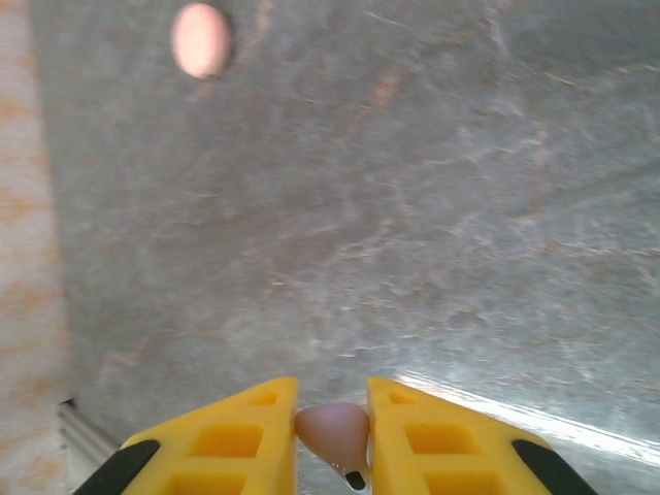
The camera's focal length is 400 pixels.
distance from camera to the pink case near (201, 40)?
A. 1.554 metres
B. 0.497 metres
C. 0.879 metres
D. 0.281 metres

D

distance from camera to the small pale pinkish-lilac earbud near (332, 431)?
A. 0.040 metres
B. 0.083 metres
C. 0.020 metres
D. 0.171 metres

B

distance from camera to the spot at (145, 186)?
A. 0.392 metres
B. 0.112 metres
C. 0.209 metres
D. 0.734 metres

A

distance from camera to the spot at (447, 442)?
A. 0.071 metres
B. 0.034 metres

A

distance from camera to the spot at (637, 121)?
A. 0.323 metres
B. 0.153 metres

B

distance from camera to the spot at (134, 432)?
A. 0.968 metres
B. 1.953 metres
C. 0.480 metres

C

